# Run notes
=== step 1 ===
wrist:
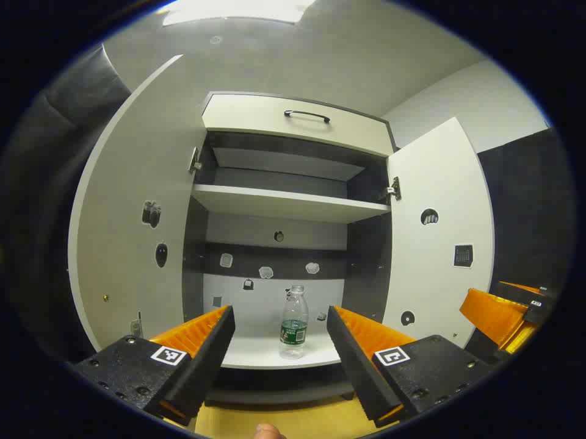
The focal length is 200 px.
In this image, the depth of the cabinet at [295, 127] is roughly 41 centimetres.
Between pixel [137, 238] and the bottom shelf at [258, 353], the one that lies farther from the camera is the bottom shelf at [258, 353].
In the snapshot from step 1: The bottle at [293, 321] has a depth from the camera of 37 centimetres.
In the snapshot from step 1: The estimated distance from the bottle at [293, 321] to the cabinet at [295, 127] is 50 centimetres.
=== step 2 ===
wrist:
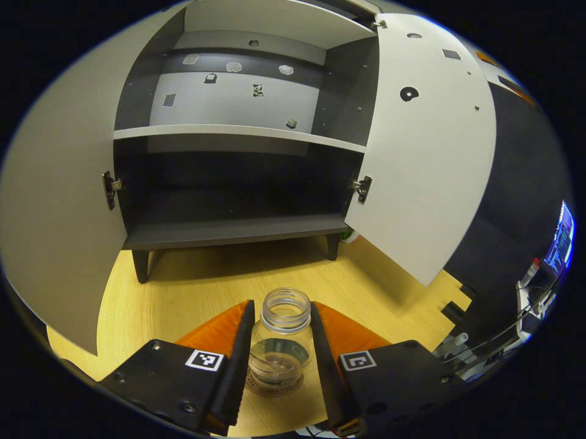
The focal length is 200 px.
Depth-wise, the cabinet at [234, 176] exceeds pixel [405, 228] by 23 centimetres.
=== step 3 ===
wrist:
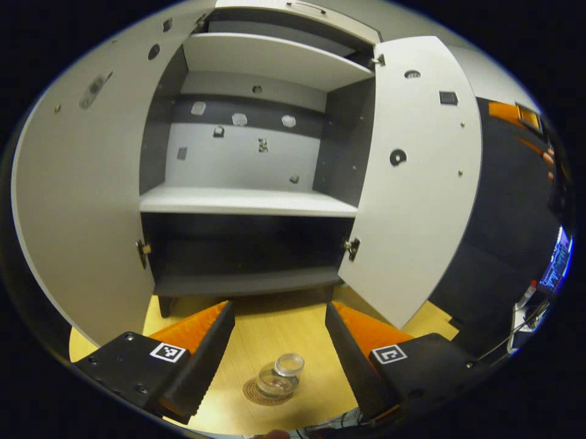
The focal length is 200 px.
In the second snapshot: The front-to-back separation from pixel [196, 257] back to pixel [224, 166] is 10 centimetres.
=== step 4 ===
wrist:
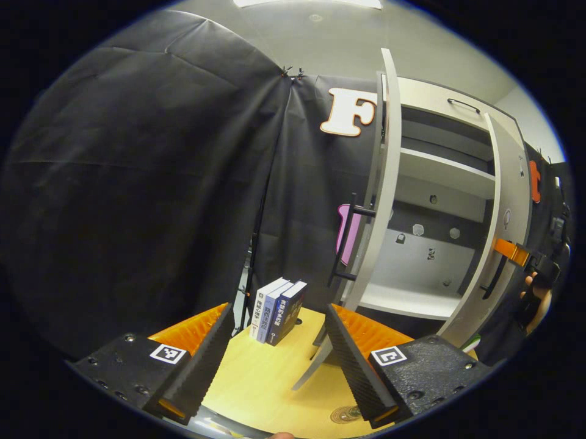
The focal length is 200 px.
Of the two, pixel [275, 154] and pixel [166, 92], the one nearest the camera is pixel [166, 92].
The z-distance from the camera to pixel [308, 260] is 85 centimetres.
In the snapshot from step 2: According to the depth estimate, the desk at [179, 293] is 30 centimetres from the camera.
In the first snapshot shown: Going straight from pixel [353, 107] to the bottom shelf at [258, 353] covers 273 centimetres.
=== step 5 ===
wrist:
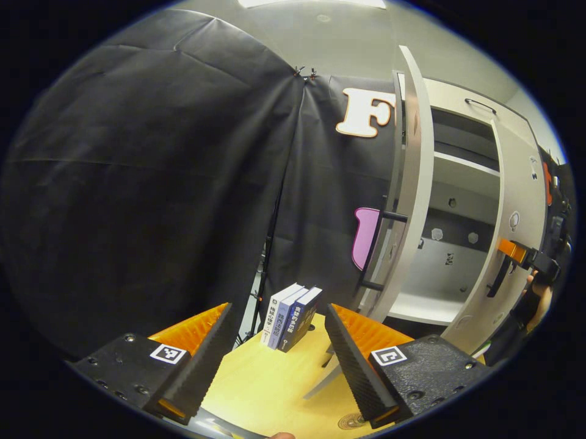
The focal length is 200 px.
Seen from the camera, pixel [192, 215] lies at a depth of 47 centimetres.
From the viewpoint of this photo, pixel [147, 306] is 38 centimetres away.
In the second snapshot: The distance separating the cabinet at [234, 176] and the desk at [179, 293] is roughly 37 centimetres.
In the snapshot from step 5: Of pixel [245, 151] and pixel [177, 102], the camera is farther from pixel [245, 151].
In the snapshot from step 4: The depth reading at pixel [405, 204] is 62 centimetres.
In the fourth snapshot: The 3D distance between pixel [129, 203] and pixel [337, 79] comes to 101 centimetres.
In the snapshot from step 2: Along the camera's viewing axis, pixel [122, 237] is 21 centimetres out.
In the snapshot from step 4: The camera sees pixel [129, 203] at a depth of 33 centimetres.
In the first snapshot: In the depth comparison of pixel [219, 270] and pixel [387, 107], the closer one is pixel [219, 270].
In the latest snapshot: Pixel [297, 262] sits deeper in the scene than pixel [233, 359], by 31 centimetres.
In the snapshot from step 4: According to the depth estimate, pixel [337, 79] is 70 centimetres from the camera.
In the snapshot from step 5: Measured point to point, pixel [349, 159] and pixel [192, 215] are 61 centimetres apart.
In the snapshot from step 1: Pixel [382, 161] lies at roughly 47 centimetres from the camera.
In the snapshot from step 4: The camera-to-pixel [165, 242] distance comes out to 45 centimetres.
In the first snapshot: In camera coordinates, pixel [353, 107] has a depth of 201 centimetres.
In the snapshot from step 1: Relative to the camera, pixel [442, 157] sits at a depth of 27 centimetres.
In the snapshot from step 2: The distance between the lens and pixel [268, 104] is 46 centimetres.
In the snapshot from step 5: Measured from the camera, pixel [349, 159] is 72 centimetres away.
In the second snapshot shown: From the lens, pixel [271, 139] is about 50 centimetres away.
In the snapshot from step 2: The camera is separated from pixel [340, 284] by 40 centimetres.
